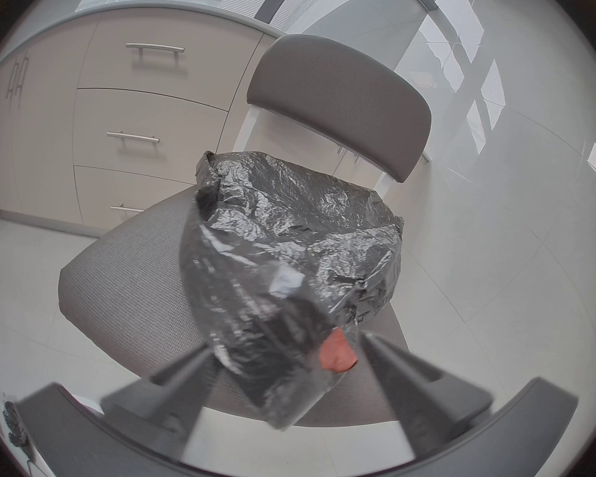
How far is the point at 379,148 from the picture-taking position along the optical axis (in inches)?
12.73

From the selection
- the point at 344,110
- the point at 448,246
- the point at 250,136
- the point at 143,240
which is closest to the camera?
the point at 143,240

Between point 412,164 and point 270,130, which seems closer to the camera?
point 412,164

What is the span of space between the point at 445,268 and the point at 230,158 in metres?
0.78

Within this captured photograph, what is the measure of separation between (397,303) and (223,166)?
0.84 meters

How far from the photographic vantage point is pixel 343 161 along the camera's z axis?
560 millimetres

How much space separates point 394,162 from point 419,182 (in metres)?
0.51

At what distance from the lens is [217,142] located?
406mm

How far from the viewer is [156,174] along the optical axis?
0.39 meters

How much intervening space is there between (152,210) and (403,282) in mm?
871

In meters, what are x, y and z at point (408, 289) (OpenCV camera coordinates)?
(0.488, 0.221, 0.678)

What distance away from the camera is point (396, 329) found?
18.7cm

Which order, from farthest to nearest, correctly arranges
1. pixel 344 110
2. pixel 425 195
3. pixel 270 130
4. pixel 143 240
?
pixel 425 195, pixel 270 130, pixel 344 110, pixel 143 240

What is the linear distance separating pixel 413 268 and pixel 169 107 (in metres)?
1.00

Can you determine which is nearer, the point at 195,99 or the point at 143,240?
the point at 143,240

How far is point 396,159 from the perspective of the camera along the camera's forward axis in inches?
12.96

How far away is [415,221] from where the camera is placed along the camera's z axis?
695 millimetres

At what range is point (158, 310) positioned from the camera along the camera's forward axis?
91 millimetres

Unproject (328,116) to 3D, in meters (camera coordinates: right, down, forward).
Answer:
(0.060, -0.237, 0.300)

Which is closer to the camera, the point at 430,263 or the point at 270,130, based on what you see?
the point at 270,130

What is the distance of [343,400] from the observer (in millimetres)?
96

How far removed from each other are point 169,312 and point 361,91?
43.3cm

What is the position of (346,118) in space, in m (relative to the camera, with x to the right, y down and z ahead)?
(0.096, -0.235, 0.300)
